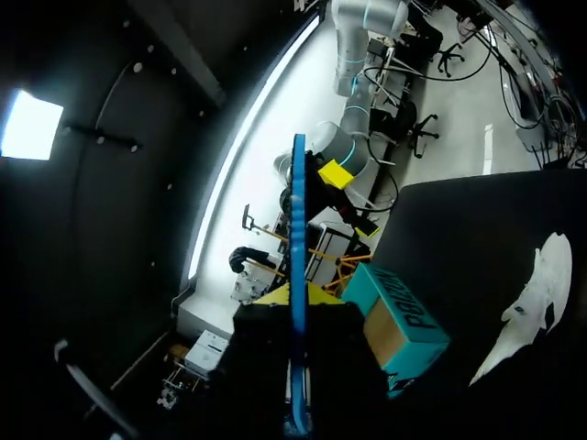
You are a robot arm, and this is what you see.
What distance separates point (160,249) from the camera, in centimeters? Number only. 300.2
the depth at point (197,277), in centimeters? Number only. 346.3
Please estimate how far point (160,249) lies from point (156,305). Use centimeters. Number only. 119.5
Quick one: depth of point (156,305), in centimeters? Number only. 279.3
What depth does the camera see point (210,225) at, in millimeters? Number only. 3335
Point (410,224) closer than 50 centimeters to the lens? No
